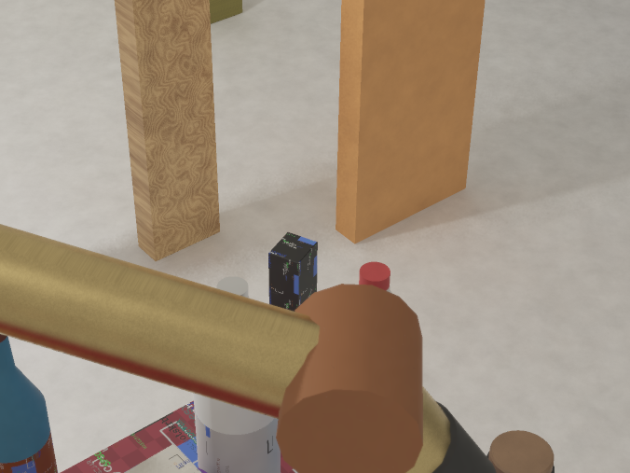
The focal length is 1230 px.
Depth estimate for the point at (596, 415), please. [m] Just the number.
2.43
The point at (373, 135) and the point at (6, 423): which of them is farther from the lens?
point at (373, 135)
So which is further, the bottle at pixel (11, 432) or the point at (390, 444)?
bottle at pixel (11, 432)
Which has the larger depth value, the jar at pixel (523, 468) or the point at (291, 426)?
jar at pixel (523, 468)
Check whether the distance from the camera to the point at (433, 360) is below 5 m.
yes
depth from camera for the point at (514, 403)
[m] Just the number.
2.45
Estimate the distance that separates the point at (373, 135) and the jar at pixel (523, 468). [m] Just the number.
1.56
